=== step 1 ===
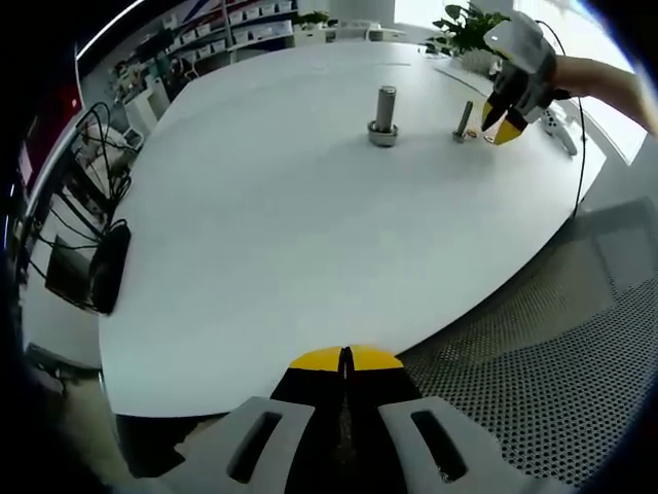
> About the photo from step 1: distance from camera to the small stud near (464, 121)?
It's roughly 21.0cm from the lens.
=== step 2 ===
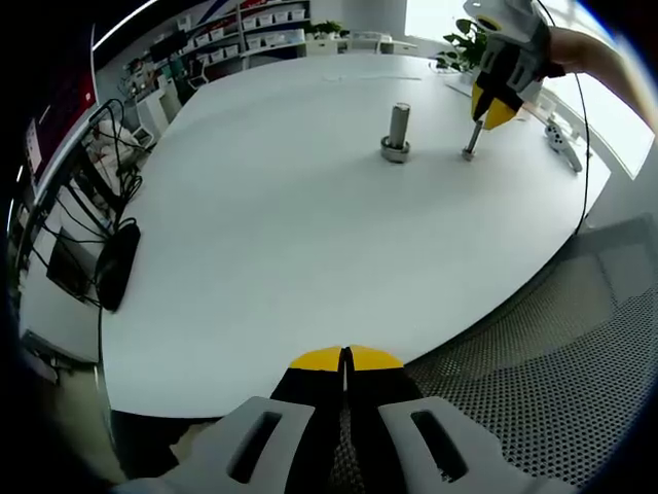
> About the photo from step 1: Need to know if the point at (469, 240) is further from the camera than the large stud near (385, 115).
no
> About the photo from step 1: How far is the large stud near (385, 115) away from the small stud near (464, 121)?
I get 11.6cm.
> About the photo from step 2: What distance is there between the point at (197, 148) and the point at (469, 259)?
41.8cm or so.
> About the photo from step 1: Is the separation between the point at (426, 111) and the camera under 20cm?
no
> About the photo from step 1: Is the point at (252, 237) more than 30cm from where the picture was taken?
no
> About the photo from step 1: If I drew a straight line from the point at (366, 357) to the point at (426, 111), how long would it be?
It comes to 34.7cm.
